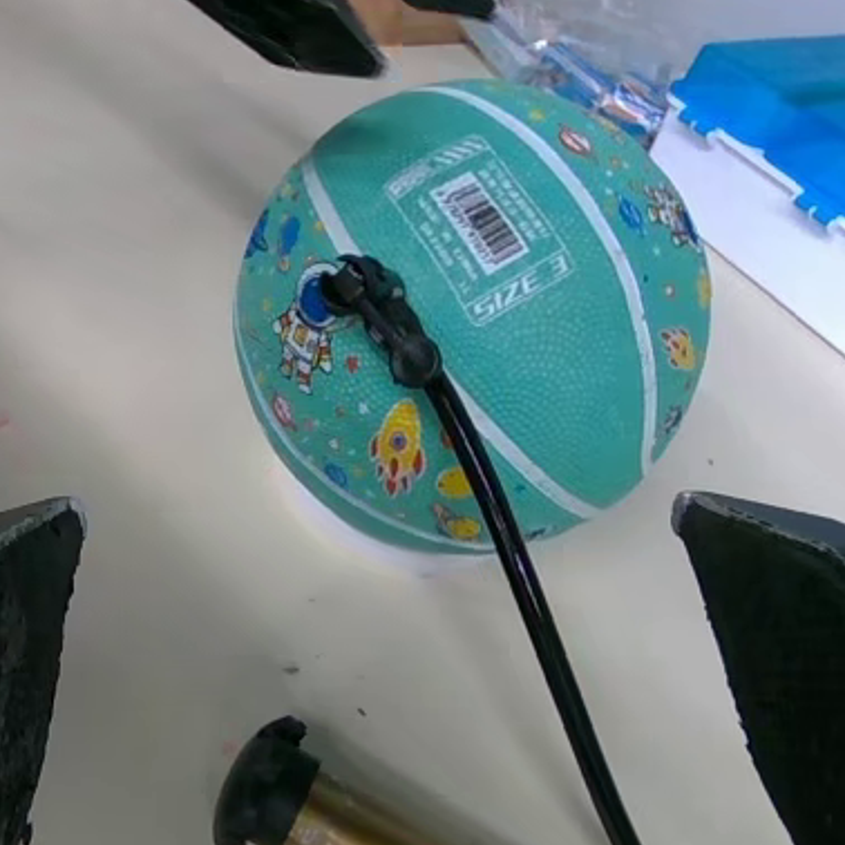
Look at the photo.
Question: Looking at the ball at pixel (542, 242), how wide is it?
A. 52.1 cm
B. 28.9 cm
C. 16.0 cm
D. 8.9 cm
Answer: C. 16.0 cm

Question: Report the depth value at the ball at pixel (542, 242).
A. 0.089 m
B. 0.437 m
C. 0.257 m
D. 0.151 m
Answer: C. 0.257 m

